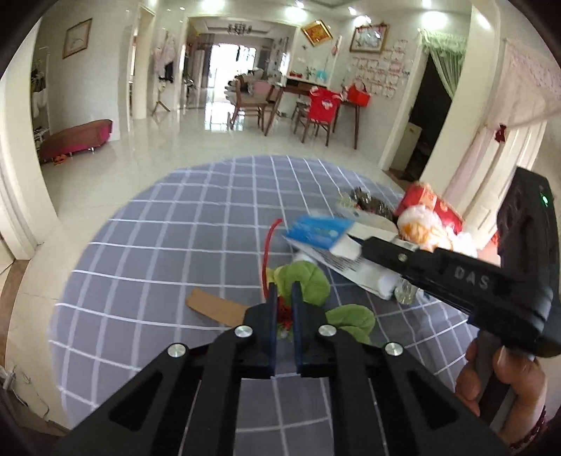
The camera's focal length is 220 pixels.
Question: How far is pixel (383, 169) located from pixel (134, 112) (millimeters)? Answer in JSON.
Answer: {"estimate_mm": 4143}

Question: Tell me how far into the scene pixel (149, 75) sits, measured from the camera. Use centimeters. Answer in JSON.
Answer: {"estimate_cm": 240.6}

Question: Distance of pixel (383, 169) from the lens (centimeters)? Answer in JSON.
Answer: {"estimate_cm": 262.5}

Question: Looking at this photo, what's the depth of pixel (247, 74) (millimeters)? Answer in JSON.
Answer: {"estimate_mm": 3643}

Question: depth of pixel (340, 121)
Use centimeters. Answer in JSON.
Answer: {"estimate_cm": 328.6}

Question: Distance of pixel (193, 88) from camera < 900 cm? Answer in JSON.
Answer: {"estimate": true}

